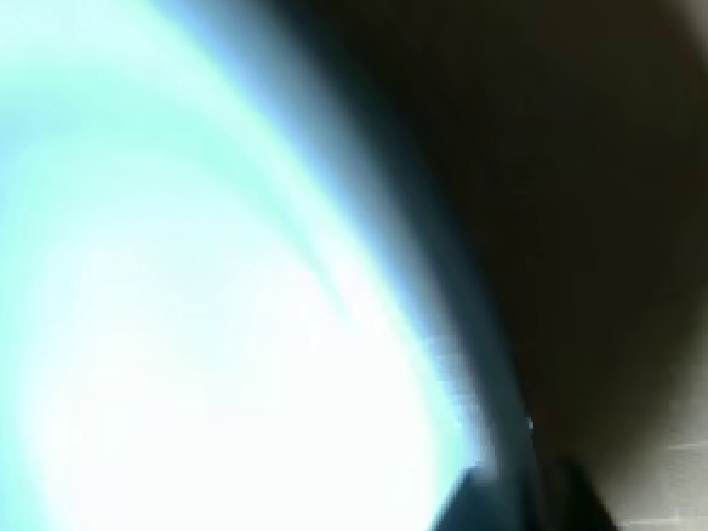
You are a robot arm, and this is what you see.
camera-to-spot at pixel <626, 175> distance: 0.105 meters
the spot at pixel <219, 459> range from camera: 0.151 meters
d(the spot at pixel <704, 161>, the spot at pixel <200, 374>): 0.093 meters
